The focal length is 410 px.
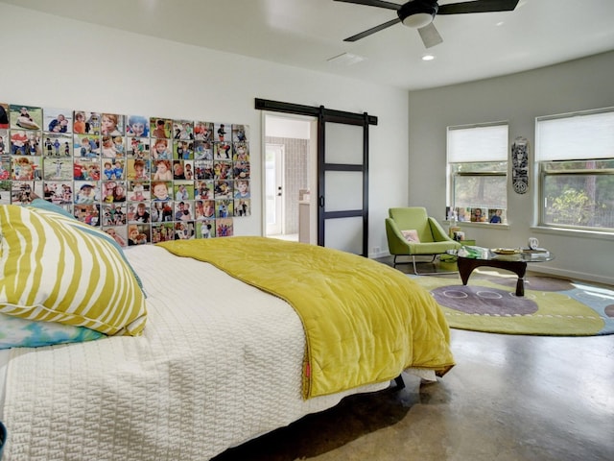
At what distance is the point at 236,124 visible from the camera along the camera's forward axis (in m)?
4.79

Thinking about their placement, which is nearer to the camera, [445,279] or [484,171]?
[445,279]

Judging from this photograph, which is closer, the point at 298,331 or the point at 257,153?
the point at 298,331

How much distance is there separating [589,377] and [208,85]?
14.2ft

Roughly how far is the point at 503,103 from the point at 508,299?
305cm

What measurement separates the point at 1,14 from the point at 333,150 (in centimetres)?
386

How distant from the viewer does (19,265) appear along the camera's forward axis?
112cm

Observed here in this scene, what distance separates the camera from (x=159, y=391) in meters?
1.24

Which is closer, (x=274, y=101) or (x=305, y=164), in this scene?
(x=274, y=101)

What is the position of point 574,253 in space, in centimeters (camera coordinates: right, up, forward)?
(338, -29, 512)

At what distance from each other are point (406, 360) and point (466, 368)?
90 cm

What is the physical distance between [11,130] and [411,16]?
3457 millimetres

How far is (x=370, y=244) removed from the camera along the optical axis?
642 centimetres

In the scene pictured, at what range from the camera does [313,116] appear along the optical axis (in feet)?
18.2

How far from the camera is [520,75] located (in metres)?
5.48

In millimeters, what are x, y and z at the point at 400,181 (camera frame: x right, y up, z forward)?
(1573, 815, 6812)

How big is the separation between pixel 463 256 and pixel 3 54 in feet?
15.2

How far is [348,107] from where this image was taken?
5922mm

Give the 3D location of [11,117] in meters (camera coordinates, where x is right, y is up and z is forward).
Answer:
(-2.54, 0.97, 3.47)

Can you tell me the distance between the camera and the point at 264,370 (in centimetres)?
148

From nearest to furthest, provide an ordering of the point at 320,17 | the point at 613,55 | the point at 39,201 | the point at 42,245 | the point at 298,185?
the point at 42,245, the point at 39,201, the point at 320,17, the point at 613,55, the point at 298,185

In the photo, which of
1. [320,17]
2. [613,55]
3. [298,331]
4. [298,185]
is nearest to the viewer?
[298,331]

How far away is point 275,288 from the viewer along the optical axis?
1759mm
